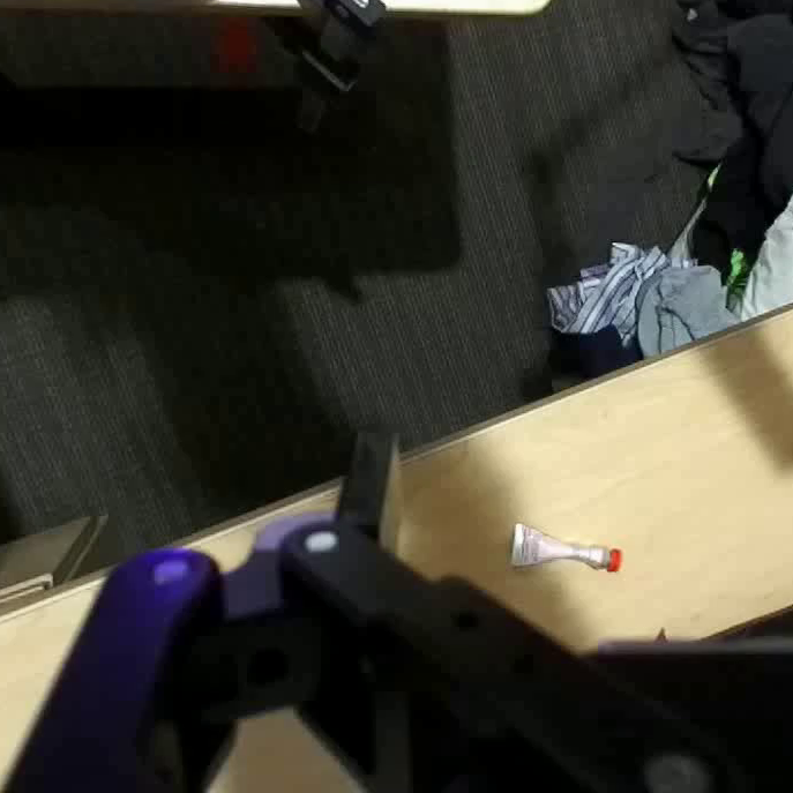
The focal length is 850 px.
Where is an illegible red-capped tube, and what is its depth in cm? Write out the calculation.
Location: (553, 550)
Endpoints: (512, 544), (621, 566)
Size in pixels = sqrt((621 - 512)^2 + (566 - 544)^2) = 111 px
Actual size ≈ 8.3 cm
Distance = focal length * actual size / size in pixels = 850 * 8.3 / 111 = 63.6 cm
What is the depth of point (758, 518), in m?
0.65
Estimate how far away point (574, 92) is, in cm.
144.6
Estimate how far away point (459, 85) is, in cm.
139.2
